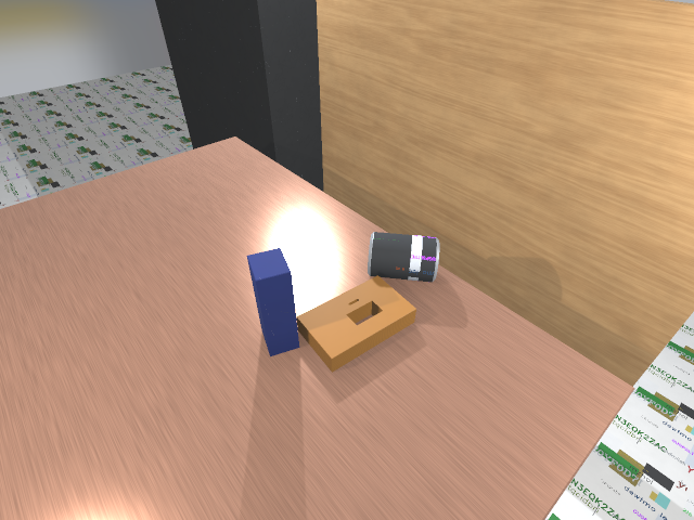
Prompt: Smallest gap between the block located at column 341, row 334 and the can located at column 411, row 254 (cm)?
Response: 0.7 cm

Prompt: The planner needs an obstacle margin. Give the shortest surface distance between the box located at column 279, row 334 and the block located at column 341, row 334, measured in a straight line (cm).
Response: 0.7 cm

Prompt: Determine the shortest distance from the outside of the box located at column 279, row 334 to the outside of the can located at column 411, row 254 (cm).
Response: 14.7 cm

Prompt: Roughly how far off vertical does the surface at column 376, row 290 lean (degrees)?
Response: 90 degrees

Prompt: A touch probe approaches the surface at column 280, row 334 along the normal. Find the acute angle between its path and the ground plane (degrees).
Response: 0 degrees

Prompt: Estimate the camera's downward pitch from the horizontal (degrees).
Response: 40 degrees

